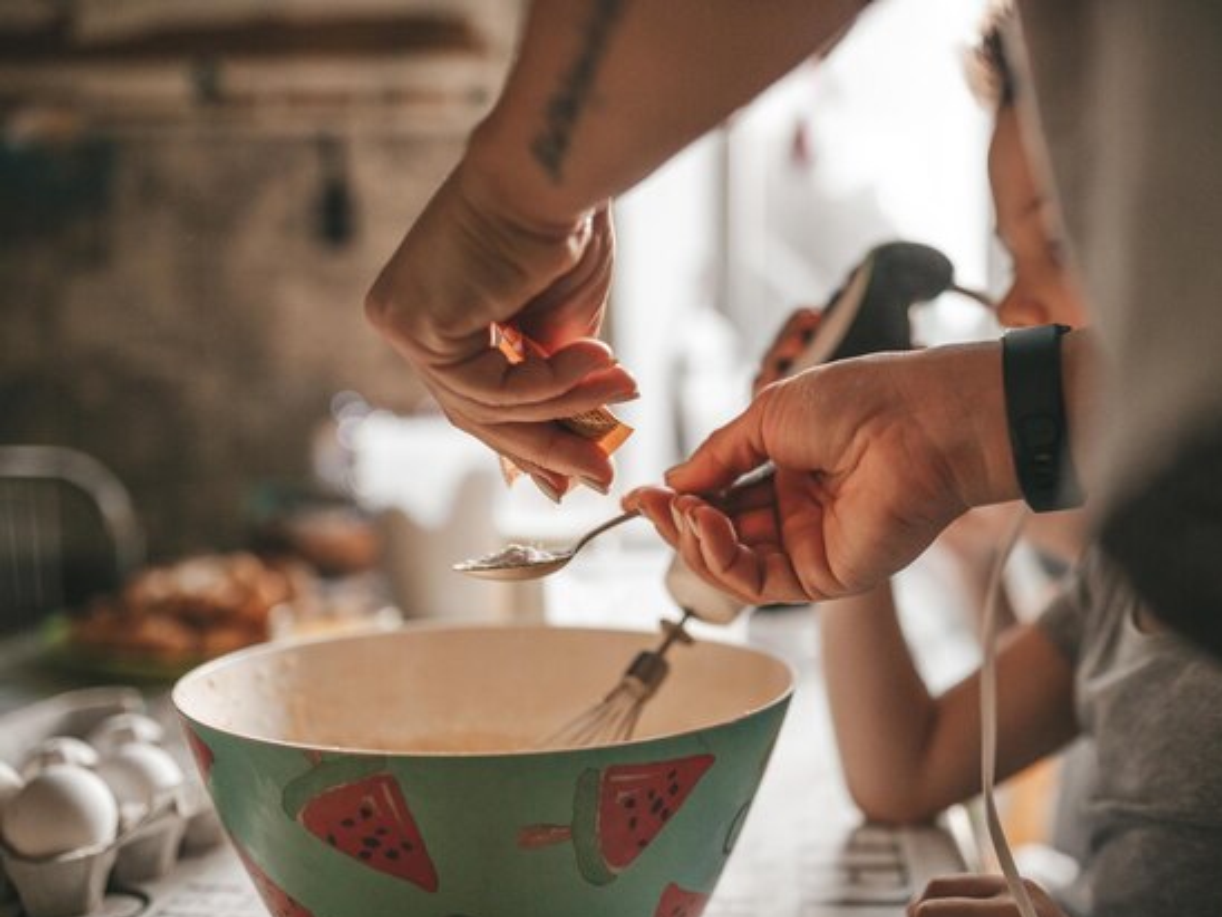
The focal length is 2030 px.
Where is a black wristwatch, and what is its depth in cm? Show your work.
Position in the image: (1040, 418)
Endpoints: (1026, 326), (1051, 509)
Span in the image = √((1051 - 1026)² + (509 - 326)²) = 185 px
Physical span ≈ 6.7 cm
Depth = focal length · physical span / span in the image = 2030 · 6.7 / 185 = 73.5 cm
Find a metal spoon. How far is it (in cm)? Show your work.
Position in the image: (556, 558)
Endpoints: (462, 574), (774, 471)
Span in the image = √((774 - 462)² + (574 - 471)²) = 329 px
Physical span ≈ 13.4 cm
Depth = focal length · physical span / span in the image = 2030 · 13.4 / 329 = 82.7 cm
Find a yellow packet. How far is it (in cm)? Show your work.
Position in the image: (578, 422)
Endpoints: (491, 324), (618, 447)
Span in the image = √((618 - 491)² + (447 - 324)²) = 177 px
Physical span ≈ 7.2 cm
Depth = focal length · physical span / span in the image = 2030 · 7.2 / 177 = 82.6 cm
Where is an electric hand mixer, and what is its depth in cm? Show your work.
Position in the image: (832, 340)
Endpoints: (583, 746), (917, 246)
Span in the image = √((917 - 583)² + (746 - 246)²) = 601 px
Physical span ≈ 29.4 cm
Depth = focal length · physical span / span in the image = 2030 · 29.4 / 601 = 99.3 cm
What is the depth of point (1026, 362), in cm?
73.7
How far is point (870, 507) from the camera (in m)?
0.775
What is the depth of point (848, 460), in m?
0.788
